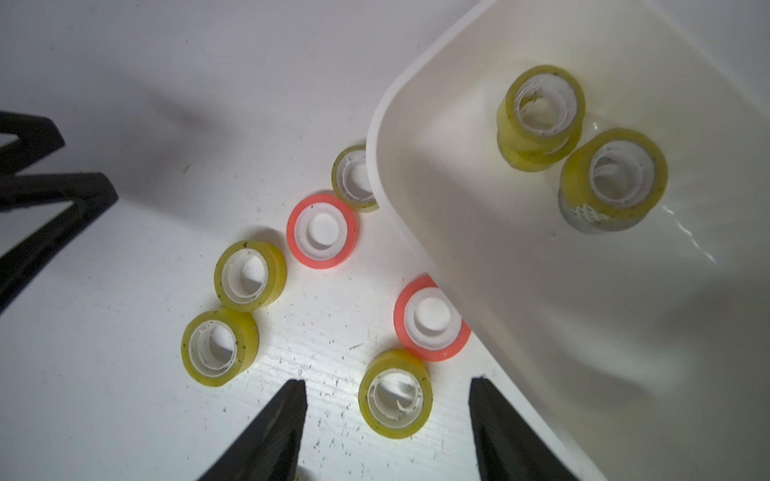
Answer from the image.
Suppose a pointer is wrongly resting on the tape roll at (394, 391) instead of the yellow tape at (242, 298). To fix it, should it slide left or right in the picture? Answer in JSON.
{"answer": "left"}
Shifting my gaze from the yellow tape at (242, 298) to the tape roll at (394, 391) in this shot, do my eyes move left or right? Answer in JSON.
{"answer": "right"}
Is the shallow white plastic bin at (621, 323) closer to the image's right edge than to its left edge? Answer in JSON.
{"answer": "yes"}
